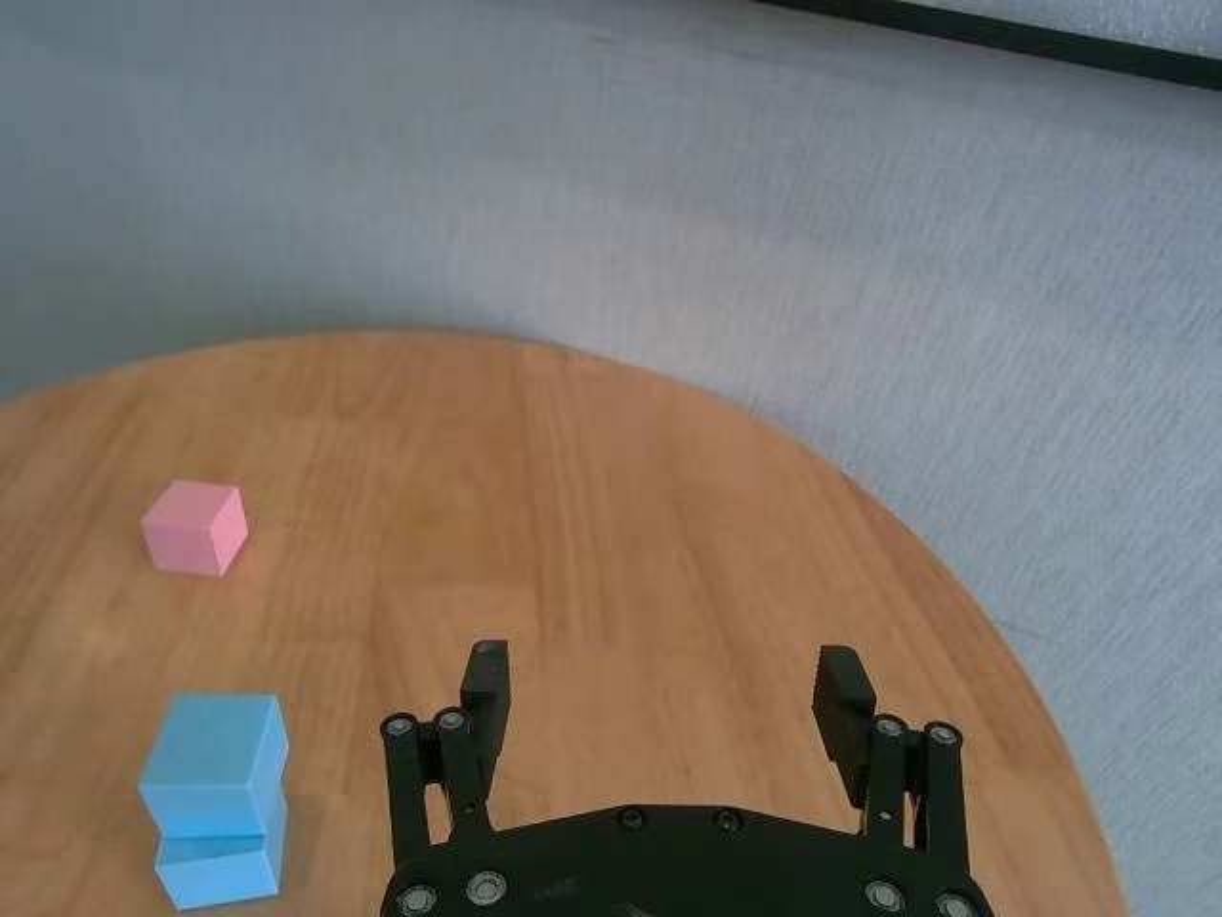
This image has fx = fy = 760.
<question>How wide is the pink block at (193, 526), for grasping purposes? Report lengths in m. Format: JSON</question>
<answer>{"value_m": 0.045}</answer>
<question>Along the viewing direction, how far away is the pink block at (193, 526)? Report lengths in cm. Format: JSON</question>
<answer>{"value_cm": 32.7}</answer>
